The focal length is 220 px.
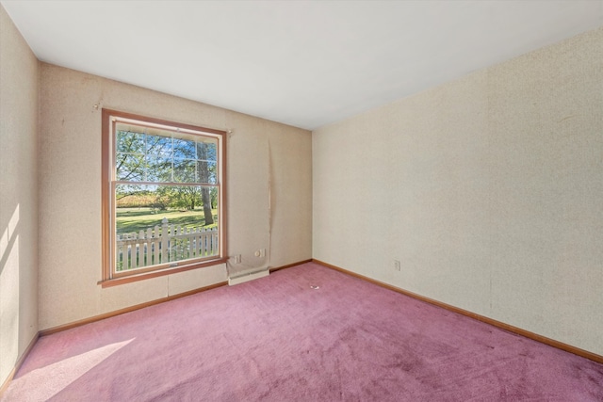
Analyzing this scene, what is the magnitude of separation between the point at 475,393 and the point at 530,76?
2598 mm

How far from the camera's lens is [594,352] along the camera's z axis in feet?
5.69

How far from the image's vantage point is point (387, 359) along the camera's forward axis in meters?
1.75

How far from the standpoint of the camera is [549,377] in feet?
5.14

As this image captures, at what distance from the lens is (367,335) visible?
2.07 meters

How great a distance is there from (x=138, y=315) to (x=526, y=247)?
12.9 ft

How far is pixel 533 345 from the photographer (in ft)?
6.21

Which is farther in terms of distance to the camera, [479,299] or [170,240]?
[170,240]

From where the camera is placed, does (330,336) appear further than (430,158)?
No

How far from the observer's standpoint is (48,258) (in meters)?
2.11

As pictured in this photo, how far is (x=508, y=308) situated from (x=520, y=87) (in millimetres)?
2069

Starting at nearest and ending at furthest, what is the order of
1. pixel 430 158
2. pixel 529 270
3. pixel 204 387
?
pixel 204 387 → pixel 529 270 → pixel 430 158

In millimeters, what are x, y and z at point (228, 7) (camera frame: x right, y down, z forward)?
(-489, -1299, 1497)

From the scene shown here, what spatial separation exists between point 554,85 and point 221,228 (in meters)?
3.82

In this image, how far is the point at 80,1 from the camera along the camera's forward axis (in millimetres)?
1456

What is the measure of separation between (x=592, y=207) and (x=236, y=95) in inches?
140

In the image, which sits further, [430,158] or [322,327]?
[430,158]

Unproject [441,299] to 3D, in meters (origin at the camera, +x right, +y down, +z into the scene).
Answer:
(1.62, 1.15, 2.59)

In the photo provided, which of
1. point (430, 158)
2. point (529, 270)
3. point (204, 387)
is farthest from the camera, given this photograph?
point (430, 158)

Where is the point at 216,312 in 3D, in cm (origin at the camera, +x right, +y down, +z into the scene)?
(-96, 125, 251)

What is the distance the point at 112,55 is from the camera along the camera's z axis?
2.01 meters

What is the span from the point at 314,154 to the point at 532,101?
2.93 metres

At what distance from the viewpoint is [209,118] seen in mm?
3111
